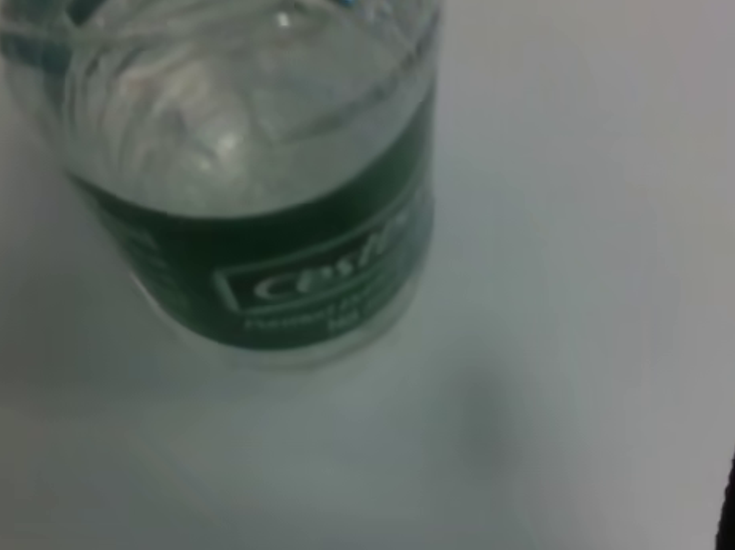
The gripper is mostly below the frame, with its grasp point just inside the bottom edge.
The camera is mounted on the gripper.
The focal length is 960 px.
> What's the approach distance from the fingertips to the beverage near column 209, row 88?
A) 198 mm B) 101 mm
B
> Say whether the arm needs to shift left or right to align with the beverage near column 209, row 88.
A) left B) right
A
